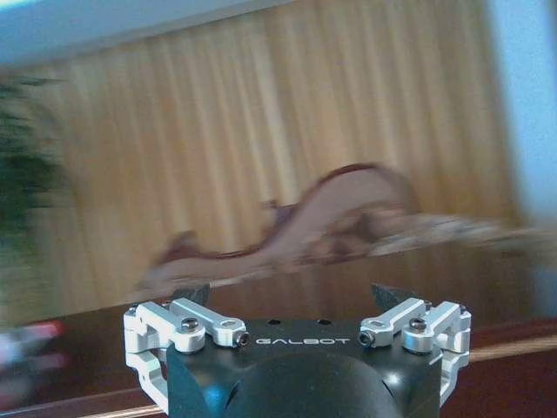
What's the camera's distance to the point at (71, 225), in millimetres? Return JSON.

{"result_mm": 2389}

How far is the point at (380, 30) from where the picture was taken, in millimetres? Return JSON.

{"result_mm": 2267}

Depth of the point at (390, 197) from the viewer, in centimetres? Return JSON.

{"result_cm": 178.6}

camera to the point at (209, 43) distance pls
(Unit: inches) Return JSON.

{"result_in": 90.8}

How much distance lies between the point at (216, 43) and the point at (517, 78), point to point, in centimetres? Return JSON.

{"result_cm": 179.9}

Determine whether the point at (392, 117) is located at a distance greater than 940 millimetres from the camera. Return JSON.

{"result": true}

